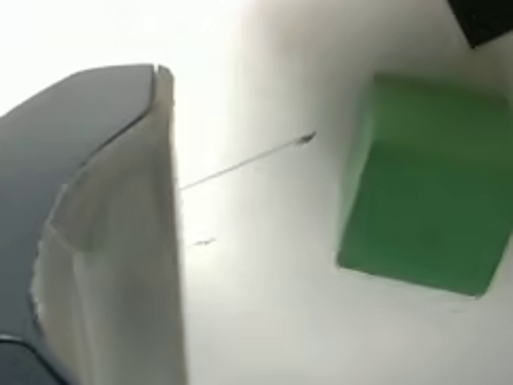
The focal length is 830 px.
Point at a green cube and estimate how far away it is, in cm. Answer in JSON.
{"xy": [440, 172], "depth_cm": 19.5}
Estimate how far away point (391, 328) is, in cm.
27.6
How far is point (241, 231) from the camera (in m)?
0.268
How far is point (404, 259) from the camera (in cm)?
20.9
